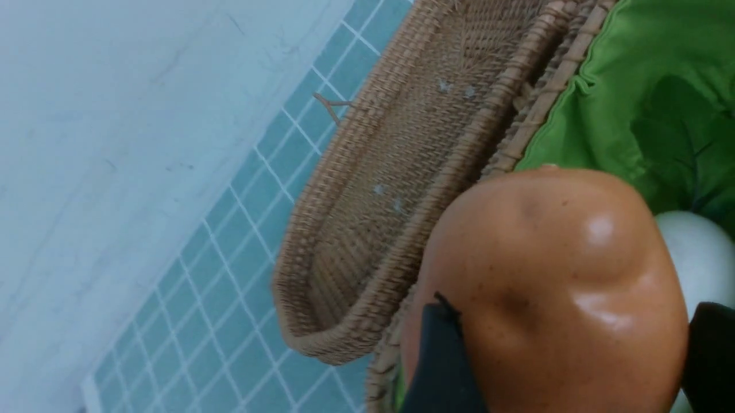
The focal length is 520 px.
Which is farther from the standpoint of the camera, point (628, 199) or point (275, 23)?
point (275, 23)

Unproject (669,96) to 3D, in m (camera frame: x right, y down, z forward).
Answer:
(0.126, -0.049, 0.220)

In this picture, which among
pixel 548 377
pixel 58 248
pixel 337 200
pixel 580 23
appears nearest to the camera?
pixel 548 377

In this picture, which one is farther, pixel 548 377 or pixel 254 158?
pixel 254 158

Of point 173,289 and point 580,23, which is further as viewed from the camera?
point 173,289

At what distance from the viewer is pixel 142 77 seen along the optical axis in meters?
0.40

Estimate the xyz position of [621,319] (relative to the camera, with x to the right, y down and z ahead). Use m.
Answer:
(0.047, 0.020, 0.097)

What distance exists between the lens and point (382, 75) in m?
0.37

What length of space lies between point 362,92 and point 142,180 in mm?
209

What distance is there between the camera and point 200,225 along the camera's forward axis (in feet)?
1.60

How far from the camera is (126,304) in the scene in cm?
50.7

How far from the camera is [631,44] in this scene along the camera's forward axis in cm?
19.4

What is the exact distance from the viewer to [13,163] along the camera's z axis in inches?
14.94

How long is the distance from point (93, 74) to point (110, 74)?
0.44 inches

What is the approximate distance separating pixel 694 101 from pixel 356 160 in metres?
0.21

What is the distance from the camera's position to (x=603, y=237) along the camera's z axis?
3.92 inches

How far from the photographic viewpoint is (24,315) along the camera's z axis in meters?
0.46

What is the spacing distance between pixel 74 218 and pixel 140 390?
0.17 meters

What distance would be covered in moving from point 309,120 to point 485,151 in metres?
0.24

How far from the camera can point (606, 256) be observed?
99mm

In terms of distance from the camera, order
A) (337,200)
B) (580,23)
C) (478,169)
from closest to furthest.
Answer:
(580,23) < (478,169) < (337,200)

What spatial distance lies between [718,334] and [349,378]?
0.27m

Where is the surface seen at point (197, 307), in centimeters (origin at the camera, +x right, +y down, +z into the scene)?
(-15.2, 8.3, 45.6)
